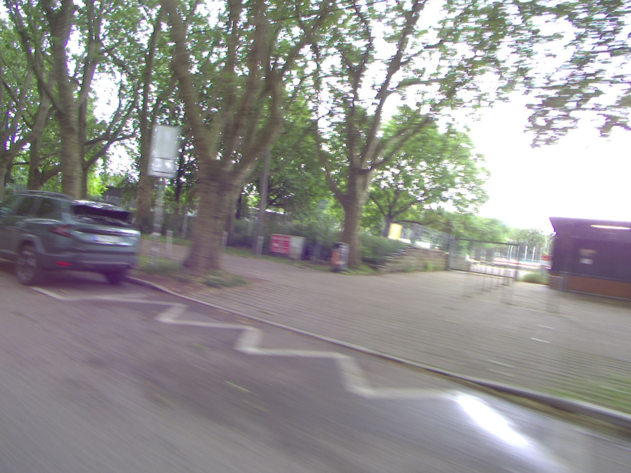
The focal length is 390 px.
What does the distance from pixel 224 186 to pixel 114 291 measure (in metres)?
3.43

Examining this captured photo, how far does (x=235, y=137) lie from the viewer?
9.22 metres

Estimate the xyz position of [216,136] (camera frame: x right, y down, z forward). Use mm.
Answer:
(-2685, -2642, 10936)

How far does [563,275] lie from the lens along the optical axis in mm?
18201

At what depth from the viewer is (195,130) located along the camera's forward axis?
9258mm

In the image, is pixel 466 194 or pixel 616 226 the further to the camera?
pixel 466 194

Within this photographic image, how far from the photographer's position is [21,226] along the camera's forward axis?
7.81m

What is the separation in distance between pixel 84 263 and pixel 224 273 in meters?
3.30

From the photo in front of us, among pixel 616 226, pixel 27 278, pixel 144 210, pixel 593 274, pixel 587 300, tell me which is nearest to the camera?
pixel 27 278

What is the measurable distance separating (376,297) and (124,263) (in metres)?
5.71

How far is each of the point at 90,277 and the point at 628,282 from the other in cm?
2072

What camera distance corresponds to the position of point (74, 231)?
23.4ft

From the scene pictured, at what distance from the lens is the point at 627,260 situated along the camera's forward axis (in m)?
16.8

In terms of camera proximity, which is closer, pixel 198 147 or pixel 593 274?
pixel 198 147

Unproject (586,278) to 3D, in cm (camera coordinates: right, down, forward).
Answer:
(1286, 190, 1767)

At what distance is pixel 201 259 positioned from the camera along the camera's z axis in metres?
9.61

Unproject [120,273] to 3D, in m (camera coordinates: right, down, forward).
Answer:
(-4.11, 0.76, 8.49)

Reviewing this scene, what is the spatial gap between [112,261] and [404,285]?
8.73m

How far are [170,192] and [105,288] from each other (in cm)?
3190

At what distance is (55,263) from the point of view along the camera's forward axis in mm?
7001

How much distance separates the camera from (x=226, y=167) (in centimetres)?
948

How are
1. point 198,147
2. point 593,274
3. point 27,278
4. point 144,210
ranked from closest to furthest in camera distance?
point 27,278 < point 198,147 < point 593,274 < point 144,210

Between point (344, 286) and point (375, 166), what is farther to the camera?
point (375, 166)
